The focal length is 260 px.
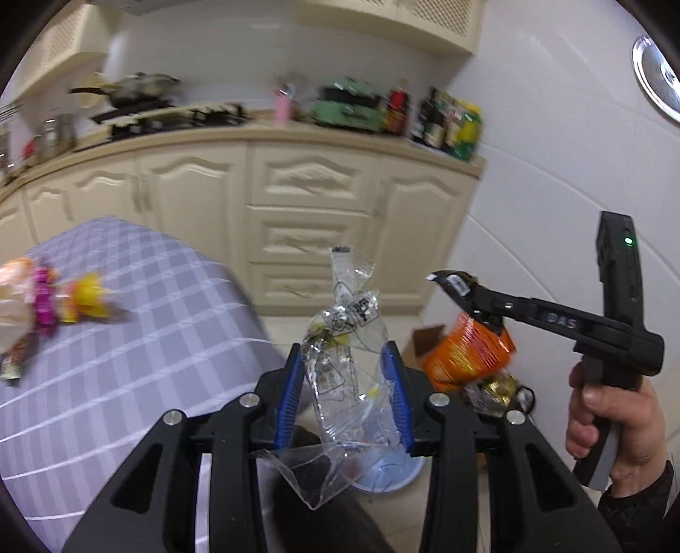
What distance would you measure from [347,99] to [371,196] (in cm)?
36.0

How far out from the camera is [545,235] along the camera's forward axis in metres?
0.59

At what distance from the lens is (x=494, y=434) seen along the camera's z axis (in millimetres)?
60

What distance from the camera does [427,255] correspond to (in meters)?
1.06

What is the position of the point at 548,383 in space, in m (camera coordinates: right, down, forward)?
(0.610, 0.291, 0.549)

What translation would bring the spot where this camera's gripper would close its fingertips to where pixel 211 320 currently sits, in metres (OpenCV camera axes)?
(-0.109, -0.005, 0.067)

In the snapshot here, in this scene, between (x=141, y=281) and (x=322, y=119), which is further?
(x=322, y=119)

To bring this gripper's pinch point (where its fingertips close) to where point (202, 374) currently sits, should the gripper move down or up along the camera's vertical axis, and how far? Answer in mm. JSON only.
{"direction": "down", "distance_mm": 29}

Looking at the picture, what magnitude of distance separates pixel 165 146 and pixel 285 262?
0.61 meters

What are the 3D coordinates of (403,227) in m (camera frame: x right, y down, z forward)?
(0.235, -0.214, 0.957)

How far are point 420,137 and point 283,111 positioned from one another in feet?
1.95

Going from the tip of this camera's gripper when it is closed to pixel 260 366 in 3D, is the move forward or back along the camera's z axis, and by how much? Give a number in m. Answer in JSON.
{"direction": "forward", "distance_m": 0.055}

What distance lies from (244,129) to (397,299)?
0.95 meters

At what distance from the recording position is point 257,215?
0.83 meters

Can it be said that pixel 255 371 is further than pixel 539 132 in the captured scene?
No

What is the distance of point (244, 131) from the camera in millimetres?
639

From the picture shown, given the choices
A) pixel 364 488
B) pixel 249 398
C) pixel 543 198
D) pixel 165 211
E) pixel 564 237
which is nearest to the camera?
pixel 249 398

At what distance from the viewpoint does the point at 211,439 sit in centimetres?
6.0

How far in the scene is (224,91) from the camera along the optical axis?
0.92 m

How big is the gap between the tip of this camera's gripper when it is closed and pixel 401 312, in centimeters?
120.2

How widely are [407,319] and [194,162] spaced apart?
1165 mm

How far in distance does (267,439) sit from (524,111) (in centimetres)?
101.6

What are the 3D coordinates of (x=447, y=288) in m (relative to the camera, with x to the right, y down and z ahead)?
(0.097, 0.004, 0.225)

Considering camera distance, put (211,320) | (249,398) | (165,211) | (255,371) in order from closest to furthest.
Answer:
1. (249,398)
2. (255,371)
3. (211,320)
4. (165,211)

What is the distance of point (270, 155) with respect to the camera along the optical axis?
0.70 m

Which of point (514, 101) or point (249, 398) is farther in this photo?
point (514, 101)

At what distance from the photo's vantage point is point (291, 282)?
3.406 feet
